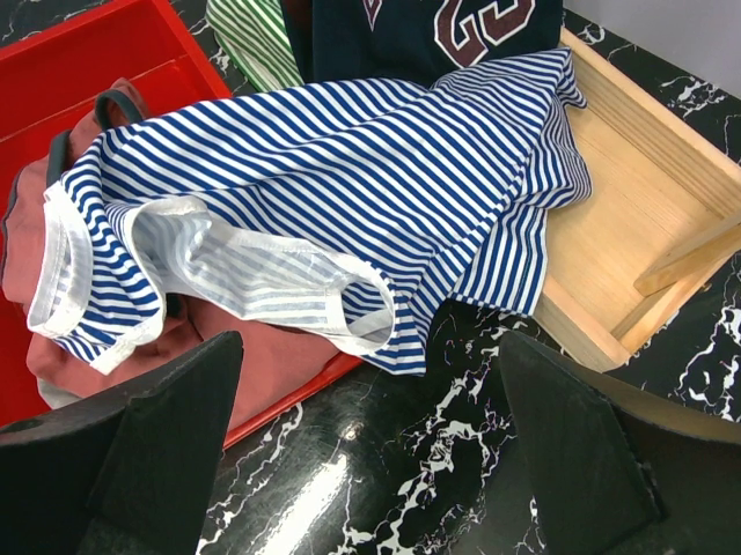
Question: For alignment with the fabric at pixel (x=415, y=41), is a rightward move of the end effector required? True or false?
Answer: true

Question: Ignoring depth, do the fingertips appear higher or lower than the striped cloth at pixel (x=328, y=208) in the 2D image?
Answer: lower

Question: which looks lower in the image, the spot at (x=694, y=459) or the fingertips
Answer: the spot at (x=694, y=459)

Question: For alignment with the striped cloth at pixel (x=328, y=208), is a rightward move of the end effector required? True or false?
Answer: false

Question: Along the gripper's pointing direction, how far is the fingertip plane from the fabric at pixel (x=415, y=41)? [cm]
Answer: approximately 33.5 cm

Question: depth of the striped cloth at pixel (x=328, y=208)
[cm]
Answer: approximately 35.2 cm

